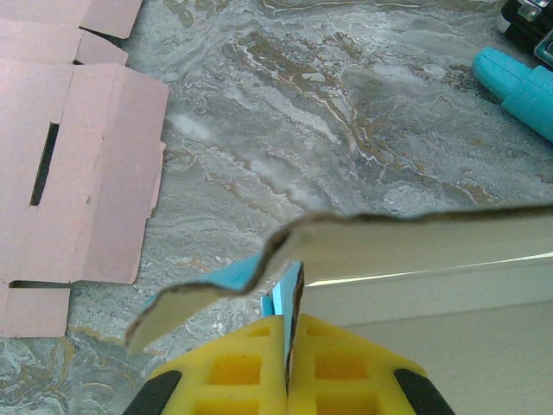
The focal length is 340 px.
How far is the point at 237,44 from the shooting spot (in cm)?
25.4

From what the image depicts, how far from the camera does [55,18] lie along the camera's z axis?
0.719 feet

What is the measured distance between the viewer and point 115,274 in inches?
7.14

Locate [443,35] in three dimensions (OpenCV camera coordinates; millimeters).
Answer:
(131, -138, 270)

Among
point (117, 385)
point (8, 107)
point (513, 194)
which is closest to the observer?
point (117, 385)

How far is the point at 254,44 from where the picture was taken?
0.837ft

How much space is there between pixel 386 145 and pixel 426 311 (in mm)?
108

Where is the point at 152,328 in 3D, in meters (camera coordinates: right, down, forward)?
(-0.068, 0.064, 0.179)

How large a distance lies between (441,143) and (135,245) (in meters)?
0.207

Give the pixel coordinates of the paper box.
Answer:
(432, 238)

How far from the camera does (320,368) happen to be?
6.9cm

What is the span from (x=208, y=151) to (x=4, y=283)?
130 mm

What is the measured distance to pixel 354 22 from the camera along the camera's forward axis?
0.270 m

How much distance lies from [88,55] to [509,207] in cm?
28.6

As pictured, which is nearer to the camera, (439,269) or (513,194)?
(439,269)

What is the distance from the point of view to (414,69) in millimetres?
255

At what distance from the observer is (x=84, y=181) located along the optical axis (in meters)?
0.185

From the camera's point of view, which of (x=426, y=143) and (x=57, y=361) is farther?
(x=426, y=143)
